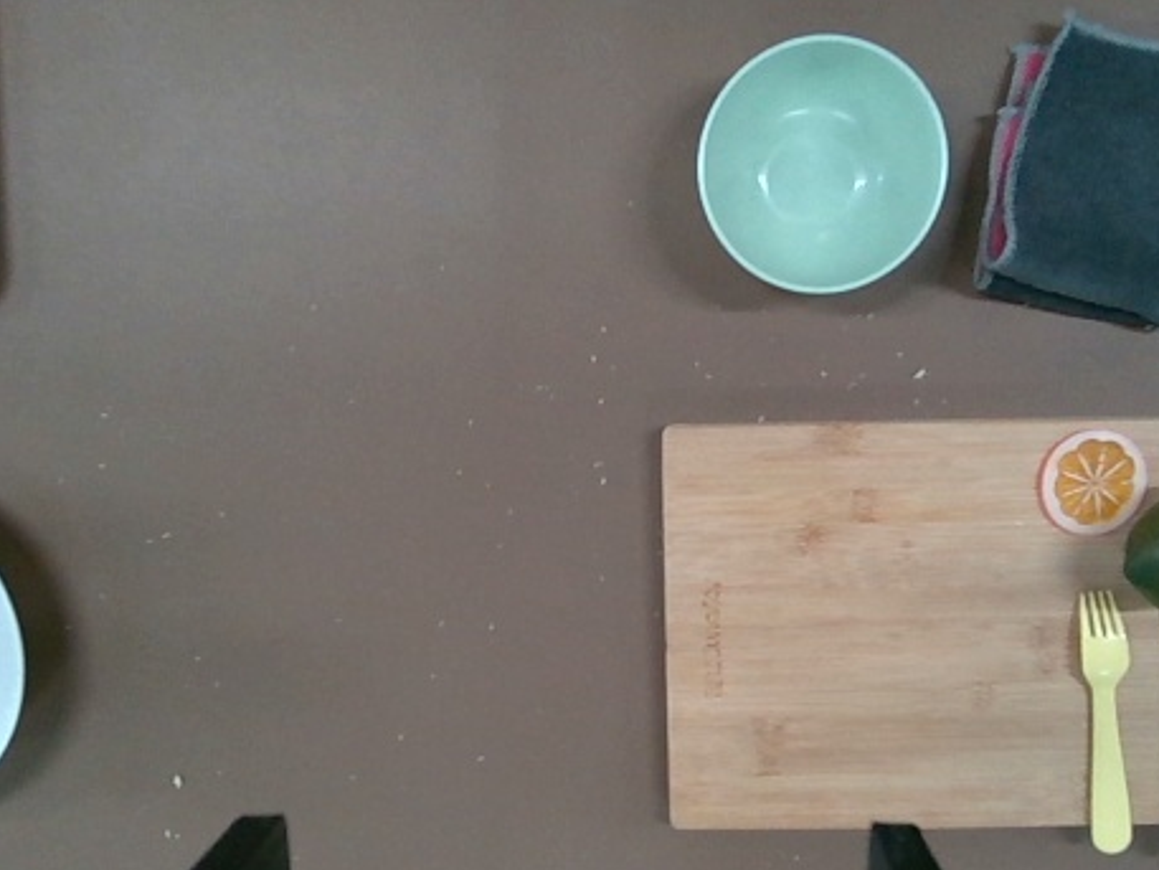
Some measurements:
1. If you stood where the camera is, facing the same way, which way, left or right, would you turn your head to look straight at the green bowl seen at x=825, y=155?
right
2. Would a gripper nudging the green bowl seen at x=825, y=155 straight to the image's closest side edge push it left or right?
right
